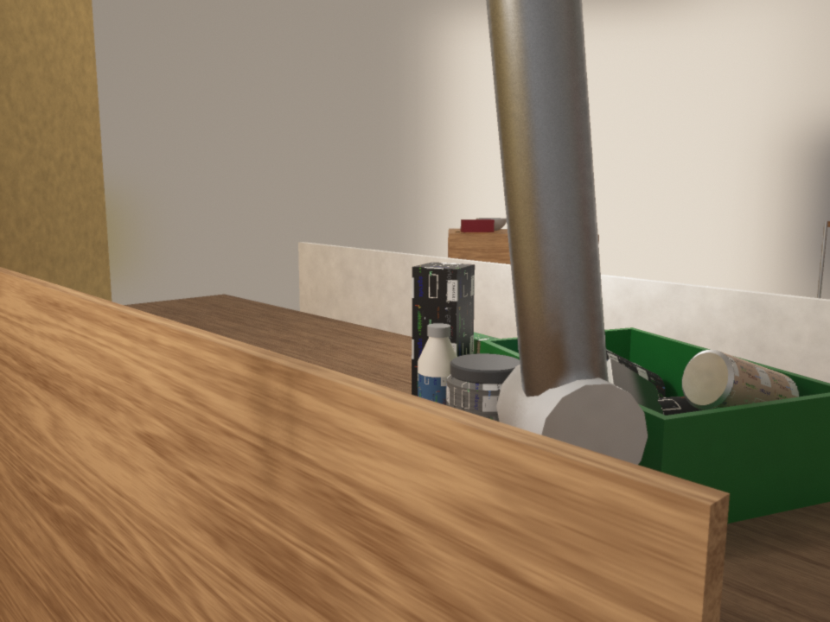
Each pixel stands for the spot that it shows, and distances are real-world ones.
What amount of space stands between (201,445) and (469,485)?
374 millimetres

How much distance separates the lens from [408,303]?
207.0cm

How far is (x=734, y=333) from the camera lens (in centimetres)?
140.4

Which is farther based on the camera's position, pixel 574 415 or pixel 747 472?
pixel 747 472

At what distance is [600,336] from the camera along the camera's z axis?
647mm

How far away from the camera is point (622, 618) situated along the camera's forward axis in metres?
0.403

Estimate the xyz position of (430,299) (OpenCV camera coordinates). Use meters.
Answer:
(0.022, -0.017, 1.096)

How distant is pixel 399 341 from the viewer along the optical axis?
1606 mm

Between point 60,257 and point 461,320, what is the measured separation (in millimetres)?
4505

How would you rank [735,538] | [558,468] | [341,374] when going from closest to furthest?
[558,468] → [341,374] → [735,538]

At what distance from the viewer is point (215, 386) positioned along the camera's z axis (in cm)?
72.0

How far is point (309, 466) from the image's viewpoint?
0.613 meters

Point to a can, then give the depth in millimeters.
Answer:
[731,382], 781 millimeters

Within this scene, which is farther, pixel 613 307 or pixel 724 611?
pixel 613 307

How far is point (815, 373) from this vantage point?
1.306m

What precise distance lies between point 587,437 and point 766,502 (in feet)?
0.900

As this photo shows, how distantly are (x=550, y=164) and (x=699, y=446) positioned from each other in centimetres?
32.4

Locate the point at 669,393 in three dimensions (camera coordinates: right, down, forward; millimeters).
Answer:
(361, 117, 1065)
